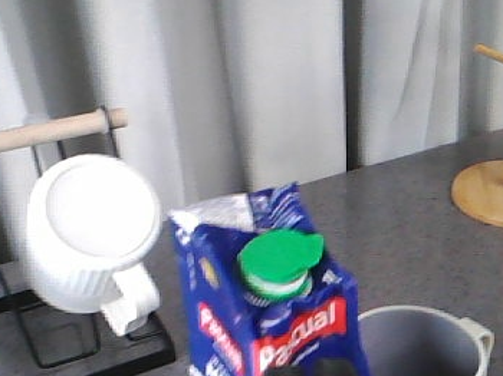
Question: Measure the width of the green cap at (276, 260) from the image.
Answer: 3.2 cm

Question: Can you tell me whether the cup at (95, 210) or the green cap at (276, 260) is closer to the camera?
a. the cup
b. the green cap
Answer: b

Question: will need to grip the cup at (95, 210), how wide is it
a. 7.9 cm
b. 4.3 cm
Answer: a

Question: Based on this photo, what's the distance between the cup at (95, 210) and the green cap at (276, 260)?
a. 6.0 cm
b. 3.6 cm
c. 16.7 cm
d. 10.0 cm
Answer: c

